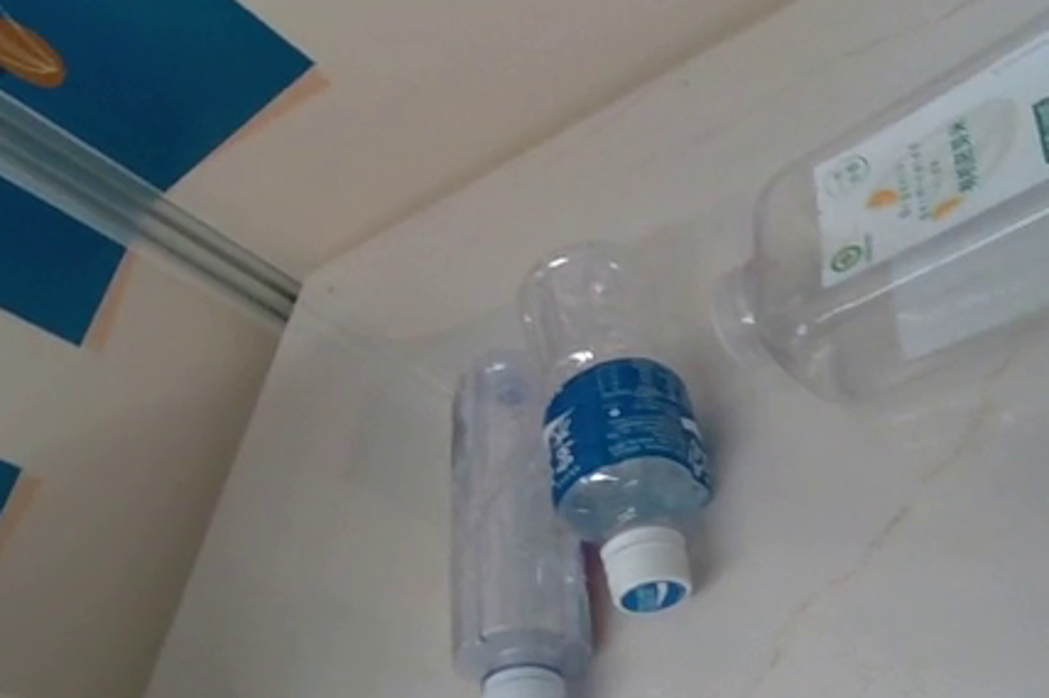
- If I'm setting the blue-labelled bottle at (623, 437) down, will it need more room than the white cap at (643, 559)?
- Yes.
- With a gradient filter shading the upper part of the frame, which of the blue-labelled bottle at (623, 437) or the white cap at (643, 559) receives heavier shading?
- The blue-labelled bottle.
